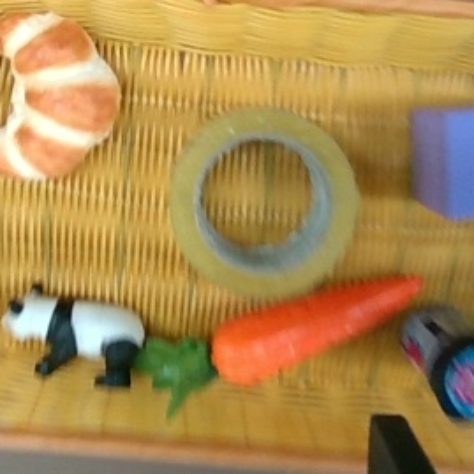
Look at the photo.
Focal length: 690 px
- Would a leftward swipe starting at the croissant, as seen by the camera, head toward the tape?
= no
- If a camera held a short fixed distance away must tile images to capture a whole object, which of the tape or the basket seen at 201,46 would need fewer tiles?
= the tape
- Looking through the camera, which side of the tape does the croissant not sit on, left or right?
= right
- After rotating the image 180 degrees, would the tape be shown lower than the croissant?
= no
